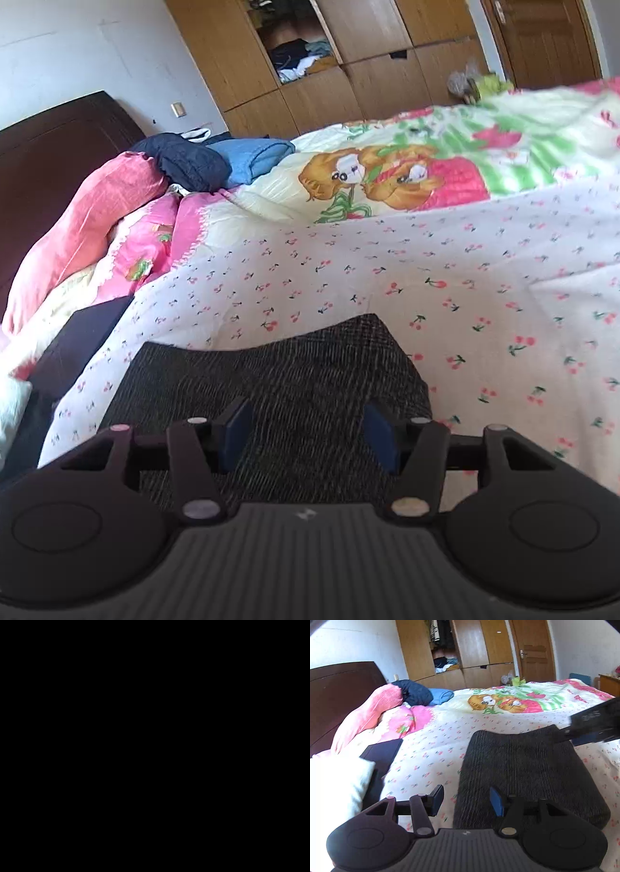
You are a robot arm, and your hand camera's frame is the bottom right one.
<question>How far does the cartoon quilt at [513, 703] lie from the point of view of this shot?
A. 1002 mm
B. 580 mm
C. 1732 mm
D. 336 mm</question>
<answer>B. 580 mm</answer>
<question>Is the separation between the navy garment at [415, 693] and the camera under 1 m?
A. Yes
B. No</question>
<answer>A. Yes</answer>
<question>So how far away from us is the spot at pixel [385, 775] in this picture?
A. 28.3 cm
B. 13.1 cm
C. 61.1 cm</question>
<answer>A. 28.3 cm</answer>
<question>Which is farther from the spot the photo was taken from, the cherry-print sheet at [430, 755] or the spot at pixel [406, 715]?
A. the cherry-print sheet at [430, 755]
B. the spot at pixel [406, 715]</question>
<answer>B. the spot at pixel [406, 715]</answer>
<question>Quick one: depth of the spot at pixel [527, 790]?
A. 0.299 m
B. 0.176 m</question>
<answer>B. 0.176 m</answer>
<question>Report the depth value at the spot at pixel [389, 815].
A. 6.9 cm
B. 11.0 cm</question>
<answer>A. 6.9 cm</answer>
